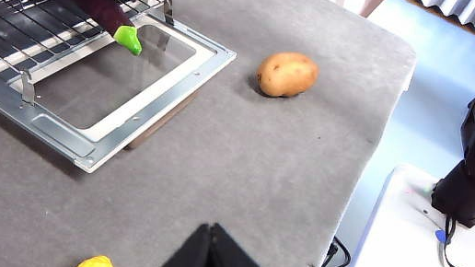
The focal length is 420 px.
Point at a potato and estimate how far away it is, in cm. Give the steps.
Pixel: (287, 74)
Endpoints: (257, 74), (318, 74)
Size in the image = 318 − 257 = 61 px
Actual size ≈ 8.8 cm
Distance = focal length × actual size / size in the image = 420 × 8.8 / 61 = 60.6 cm
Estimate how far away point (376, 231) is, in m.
0.490
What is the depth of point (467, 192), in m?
0.492
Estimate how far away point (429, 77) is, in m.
2.379
